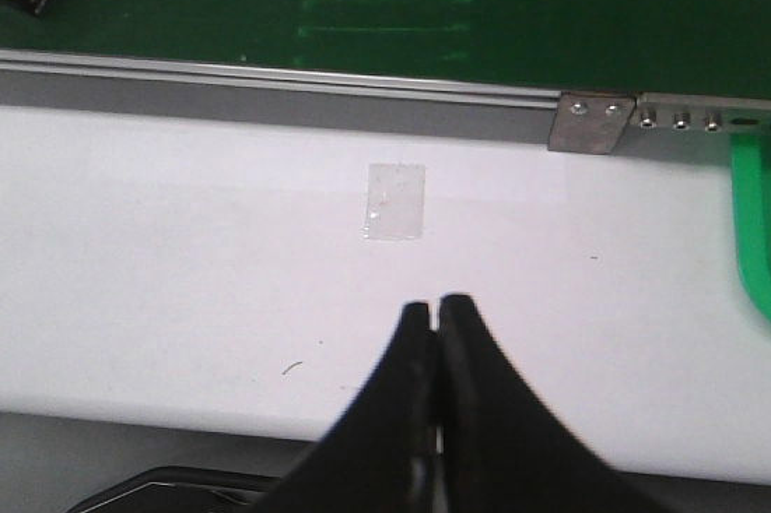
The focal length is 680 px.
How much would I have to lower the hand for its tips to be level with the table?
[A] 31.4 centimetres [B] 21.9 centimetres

B

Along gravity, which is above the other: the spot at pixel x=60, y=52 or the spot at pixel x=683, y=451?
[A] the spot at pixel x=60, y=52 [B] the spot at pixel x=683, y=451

A

